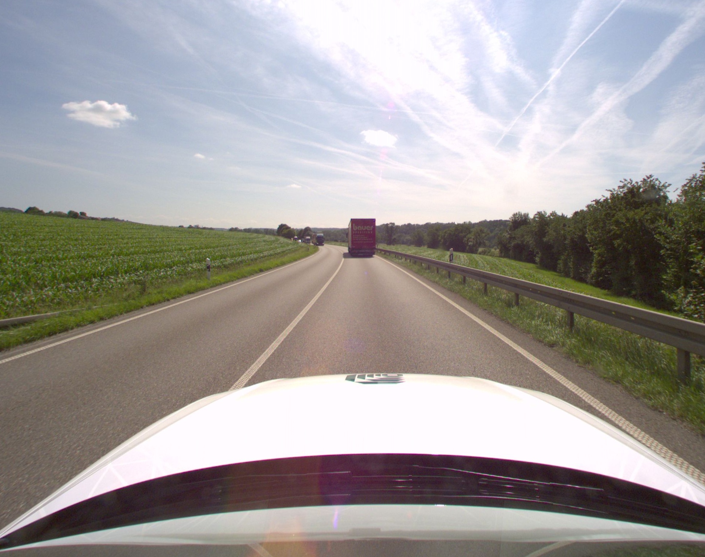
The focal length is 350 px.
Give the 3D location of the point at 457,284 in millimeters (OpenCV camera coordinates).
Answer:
(3379, 167, 11193)

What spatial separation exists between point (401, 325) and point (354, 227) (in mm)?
29260

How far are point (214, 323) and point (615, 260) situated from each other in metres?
37.1

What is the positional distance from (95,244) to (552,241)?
55368mm

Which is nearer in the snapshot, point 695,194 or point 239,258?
point 695,194

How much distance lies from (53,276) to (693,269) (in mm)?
21425

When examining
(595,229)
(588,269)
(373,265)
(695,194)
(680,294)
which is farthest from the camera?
(588,269)

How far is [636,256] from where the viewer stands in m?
25.1

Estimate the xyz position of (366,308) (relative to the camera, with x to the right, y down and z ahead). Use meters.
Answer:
(0.35, 0.66, 8.21)

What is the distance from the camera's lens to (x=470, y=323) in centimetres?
649

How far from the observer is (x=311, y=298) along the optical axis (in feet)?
32.5

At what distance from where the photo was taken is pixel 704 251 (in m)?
5.77

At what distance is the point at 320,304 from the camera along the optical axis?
8.96m

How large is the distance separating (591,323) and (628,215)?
25878mm

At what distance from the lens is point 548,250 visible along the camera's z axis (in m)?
62.5

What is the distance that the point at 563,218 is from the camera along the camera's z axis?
51018 millimetres

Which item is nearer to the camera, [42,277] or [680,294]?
[680,294]

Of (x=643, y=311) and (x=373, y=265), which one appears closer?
(x=643, y=311)

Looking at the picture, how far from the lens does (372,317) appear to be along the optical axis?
7.26 meters

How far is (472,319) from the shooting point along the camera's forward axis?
268 inches

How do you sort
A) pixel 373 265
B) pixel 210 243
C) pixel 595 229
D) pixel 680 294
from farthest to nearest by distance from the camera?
pixel 210 243 > pixel 595 229 > pixel 373 265 > pixel 680 294

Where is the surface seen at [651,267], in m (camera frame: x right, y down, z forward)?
(21.21, -0.74, 23.94)

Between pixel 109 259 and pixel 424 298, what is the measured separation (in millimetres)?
24908
